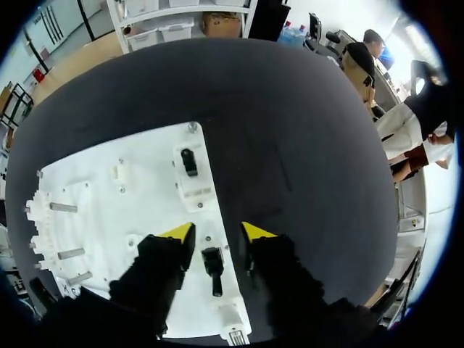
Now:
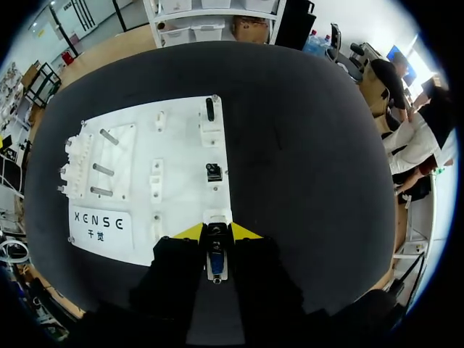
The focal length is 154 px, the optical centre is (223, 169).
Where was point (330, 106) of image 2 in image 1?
[333, 115]
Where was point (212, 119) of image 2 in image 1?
[193, 174]
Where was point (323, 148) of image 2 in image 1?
[335, 175]
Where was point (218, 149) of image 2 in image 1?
[209, 212]
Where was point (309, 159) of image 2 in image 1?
[321, 194]
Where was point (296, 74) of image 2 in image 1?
[291, 76]
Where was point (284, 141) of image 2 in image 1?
[293, 177]
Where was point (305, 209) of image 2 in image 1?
[319, 253]
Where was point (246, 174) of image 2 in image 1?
hidden
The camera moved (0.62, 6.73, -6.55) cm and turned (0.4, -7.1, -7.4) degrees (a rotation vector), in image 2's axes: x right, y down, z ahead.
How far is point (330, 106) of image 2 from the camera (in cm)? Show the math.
Match in image 1: (333, 115)
Lens distortion: too large to triangulate
Depth by eye ≈ 25.3 cm
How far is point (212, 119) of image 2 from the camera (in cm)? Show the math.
Match in image 1: (193, 174)
Lens distortion: small
Without the rotation = (193, 174) rotated by (-0.4, 7.1, 7.4) degrees = (212, 172)
Disparity in y = 172 - 119 = 53 px
Pixels from centre = 172 - 169 = 3 px
Depth = (focal length · move down - pixels from centre · move ahead) / disparity = (154 · 6.73 - 3 · (-6.55)) / 53 = (1036.42 - (-19.65)) / 53 = 1056.07 / 53 = 19.9 cm
